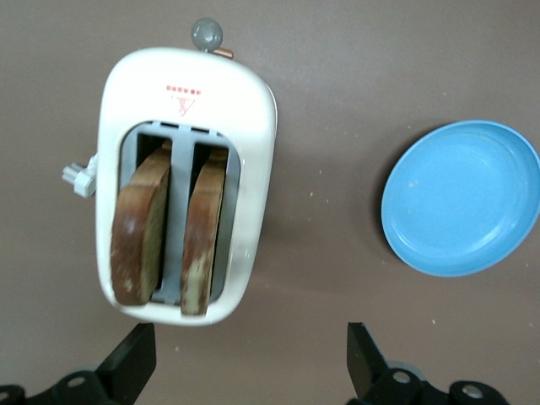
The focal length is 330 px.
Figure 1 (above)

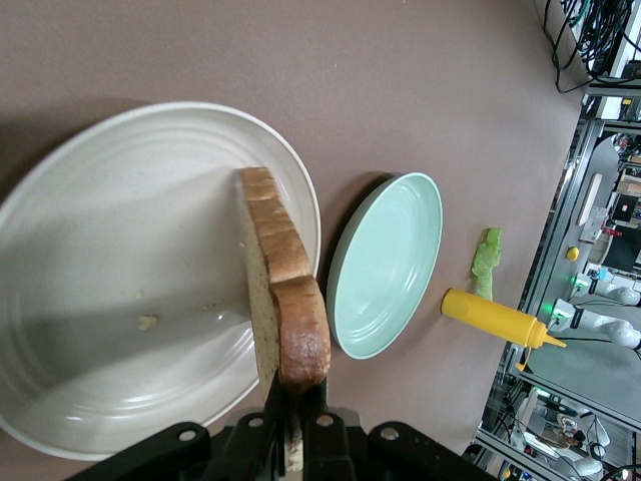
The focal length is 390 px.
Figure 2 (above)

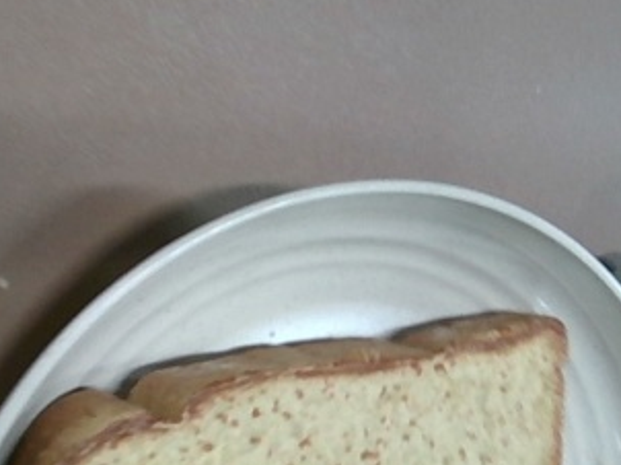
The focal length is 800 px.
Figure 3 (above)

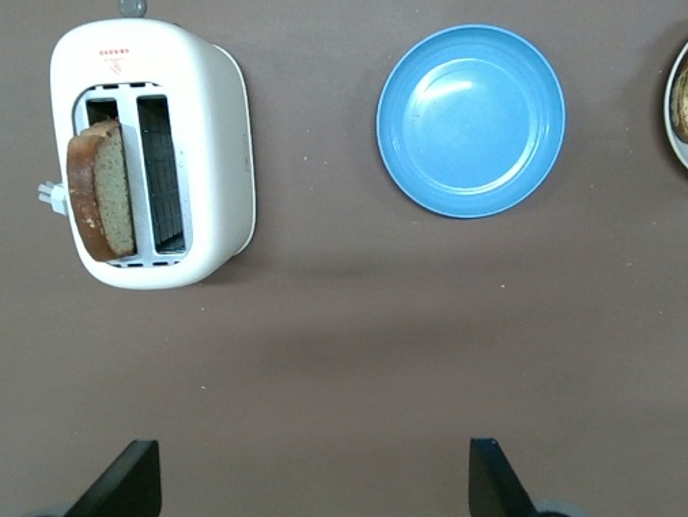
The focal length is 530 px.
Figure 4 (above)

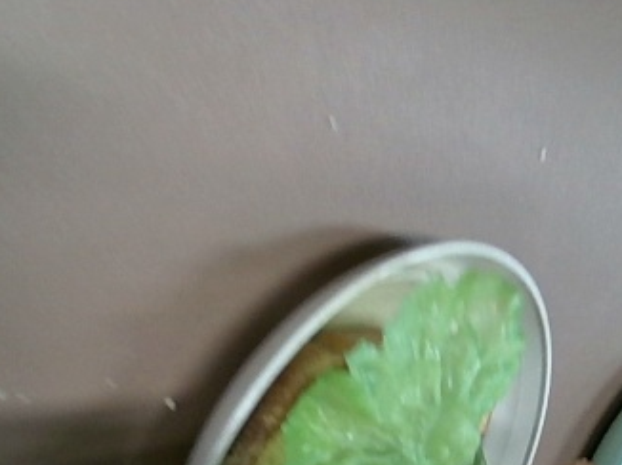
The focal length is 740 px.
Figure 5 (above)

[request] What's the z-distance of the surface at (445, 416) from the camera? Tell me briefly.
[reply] It's about 0.250 meters away.
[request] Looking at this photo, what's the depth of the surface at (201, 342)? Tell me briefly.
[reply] Close to 0.221 meters.
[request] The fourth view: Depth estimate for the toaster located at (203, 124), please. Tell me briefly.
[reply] 0.425 meters or so.
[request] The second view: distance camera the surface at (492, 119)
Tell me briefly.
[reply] Around 0.569 meters.
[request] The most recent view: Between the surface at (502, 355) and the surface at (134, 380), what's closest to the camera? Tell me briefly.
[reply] Pretty sure it's the surface at (134, 380).
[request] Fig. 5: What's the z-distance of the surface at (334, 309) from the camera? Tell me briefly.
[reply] Looks like 0.217 meters.
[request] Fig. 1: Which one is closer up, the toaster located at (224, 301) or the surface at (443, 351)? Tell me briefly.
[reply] The nearer one is the toaster located at (224, 301).
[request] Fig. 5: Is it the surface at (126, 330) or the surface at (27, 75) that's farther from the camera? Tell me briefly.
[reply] Farther: the surface at (126, 330)
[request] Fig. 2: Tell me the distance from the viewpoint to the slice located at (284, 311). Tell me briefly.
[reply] Somewhere near 0.128 meters.
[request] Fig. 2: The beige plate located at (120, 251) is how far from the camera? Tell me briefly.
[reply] 0.196 meters or so.
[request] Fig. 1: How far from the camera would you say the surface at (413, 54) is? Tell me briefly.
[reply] It's about 0.363 meters away.
